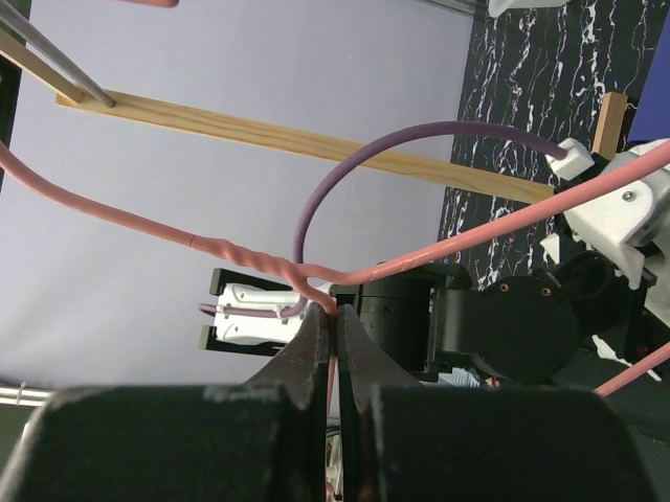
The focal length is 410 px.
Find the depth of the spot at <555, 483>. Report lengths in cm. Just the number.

3.0

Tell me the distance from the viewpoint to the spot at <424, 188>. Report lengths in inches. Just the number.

38.2

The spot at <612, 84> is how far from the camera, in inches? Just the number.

20.2

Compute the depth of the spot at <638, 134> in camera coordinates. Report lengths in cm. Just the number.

37.3

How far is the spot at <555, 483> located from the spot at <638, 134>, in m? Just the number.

0.449

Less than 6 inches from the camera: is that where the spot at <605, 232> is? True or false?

False

